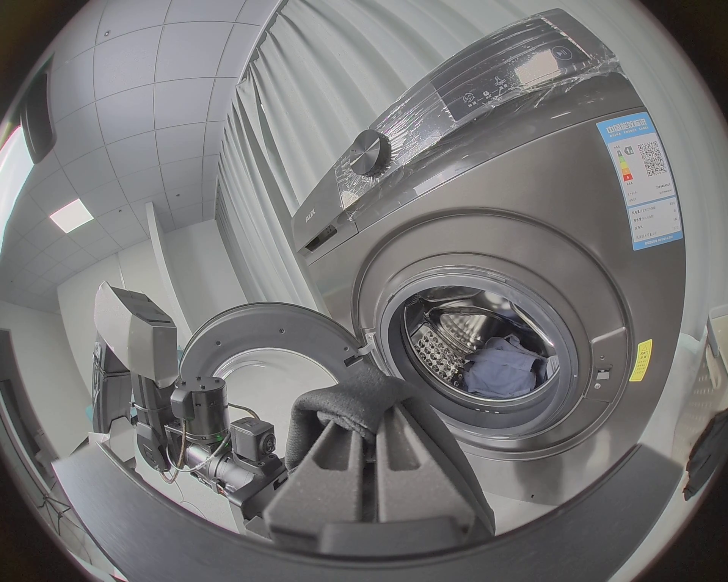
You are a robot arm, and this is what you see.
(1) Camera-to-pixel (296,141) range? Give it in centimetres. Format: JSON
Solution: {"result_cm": 103.6}
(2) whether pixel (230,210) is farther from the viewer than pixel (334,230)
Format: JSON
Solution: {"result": true}
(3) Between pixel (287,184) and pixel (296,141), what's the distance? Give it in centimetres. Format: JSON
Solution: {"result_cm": 31.2}
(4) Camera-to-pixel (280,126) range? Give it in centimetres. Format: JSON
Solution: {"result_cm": 106.7}
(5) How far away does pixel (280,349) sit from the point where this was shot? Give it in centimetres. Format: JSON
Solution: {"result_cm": 35.0}
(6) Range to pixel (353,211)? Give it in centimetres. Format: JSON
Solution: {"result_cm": 28.1}
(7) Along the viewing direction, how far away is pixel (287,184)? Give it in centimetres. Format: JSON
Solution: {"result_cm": 124.7}
